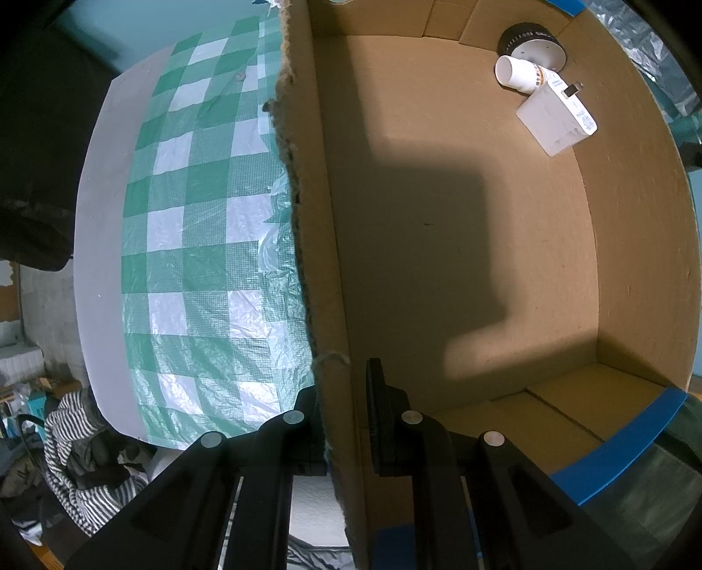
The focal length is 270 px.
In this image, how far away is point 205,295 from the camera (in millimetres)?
157

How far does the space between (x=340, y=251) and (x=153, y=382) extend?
174mm

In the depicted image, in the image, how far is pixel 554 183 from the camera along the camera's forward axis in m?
0.153

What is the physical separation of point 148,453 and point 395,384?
236mm

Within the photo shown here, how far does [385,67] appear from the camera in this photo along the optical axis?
5.77 inches

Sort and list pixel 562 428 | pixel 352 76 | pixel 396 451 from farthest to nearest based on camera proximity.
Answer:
pixel 352 76 → pixel 562 428 → pixel 396 451

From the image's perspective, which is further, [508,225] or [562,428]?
[508,225]

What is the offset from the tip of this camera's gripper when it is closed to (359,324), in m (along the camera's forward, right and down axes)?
(0.027, 0.007, -0.017)

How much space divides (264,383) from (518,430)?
0.160 meters

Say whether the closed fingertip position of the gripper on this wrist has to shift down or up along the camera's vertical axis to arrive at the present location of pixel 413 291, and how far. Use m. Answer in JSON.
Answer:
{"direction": "up", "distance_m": 0.037}

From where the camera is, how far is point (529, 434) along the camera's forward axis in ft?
0.367

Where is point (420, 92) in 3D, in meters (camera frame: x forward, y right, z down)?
(0.148, 0.052, -0.146)

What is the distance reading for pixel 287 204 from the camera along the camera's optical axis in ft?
0.503

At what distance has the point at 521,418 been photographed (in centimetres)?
12.9

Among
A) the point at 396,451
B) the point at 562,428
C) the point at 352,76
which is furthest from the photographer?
the point at 352,76

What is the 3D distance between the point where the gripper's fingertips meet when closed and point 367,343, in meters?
0.030

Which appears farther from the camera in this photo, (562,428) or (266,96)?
(266,96)

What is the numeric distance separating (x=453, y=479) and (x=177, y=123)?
26.1cm

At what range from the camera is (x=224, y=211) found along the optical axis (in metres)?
0.154

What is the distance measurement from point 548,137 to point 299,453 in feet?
0.804

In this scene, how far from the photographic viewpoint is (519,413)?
0.135 metres

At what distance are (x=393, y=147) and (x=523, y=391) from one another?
19.4 cm

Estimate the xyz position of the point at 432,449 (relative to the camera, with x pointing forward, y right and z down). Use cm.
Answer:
(6.2, 2.3, 4.2)

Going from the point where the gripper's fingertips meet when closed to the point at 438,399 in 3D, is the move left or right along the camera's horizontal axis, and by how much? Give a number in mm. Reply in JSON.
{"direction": "right", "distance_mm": 60}

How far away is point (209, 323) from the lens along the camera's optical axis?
0.158m

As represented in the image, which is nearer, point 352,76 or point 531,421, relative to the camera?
point 531,421

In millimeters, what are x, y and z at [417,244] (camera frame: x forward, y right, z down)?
(155, 41, -30)
